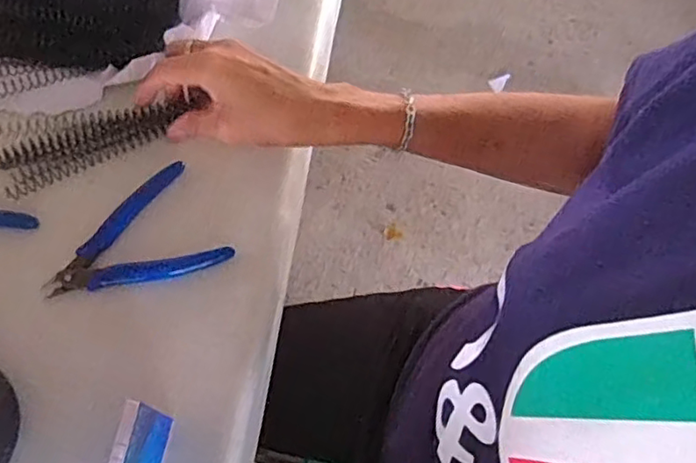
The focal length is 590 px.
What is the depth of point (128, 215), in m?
0.414
